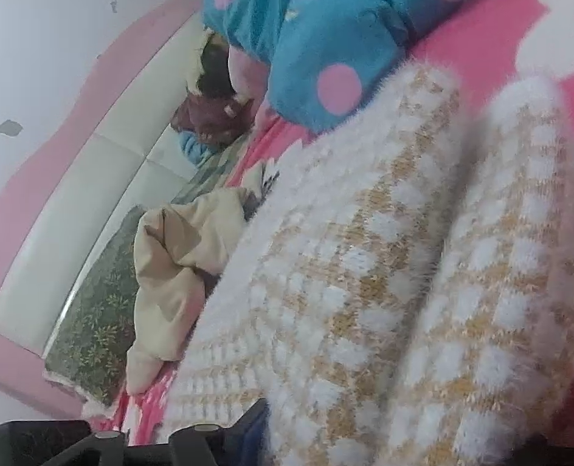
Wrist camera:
Taking depth into account, the surface at [427, 130] and the blue quilt at [325, 5] are 0.451 m apart.
Taking depth into account, the surface at [51, 353] and the surface at [221, 52] are 0.870 m apart.
Taking depth into account, the surface at [563, 238] and the surface at [443, 203] are 0.030 m apart.
Taking depth into account, the surface at [301, 11] and the surface at [461, 261] are 0.523 m apart.
Looking through the camera, the surface at [427, 130] is about 0.110 m away.
